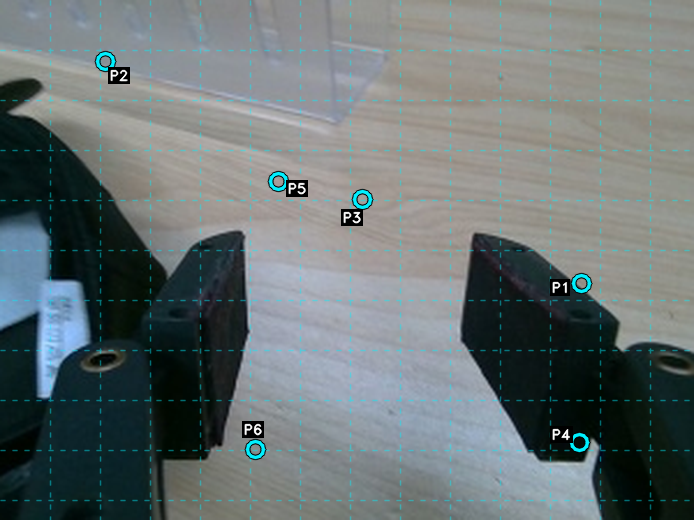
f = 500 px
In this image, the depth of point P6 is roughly 14.5 centimeters.
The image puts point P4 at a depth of 7.8 centimeters.
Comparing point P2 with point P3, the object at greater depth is point P2.
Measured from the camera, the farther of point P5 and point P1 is point P5.
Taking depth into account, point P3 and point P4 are 13.9 centimeters apart.
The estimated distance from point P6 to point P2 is 22.7 centimeters.
